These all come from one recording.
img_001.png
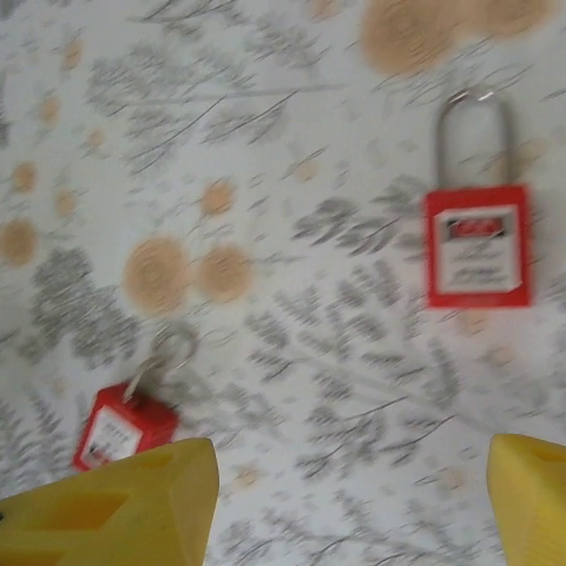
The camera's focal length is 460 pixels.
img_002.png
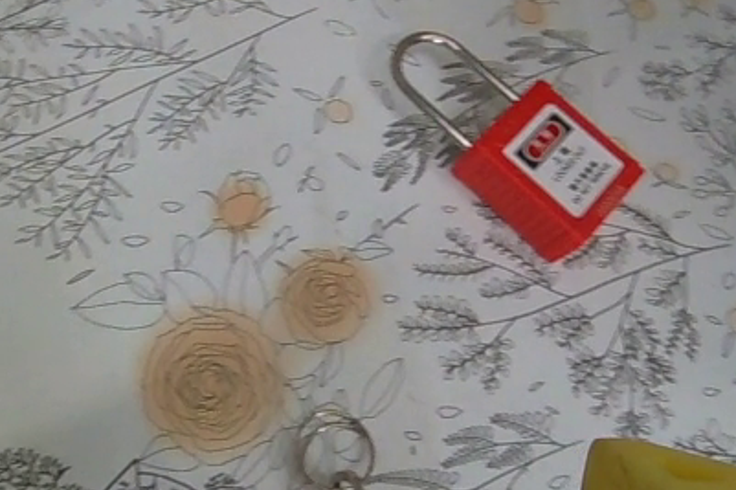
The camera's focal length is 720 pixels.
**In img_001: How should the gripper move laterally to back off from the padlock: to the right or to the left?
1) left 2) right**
1)

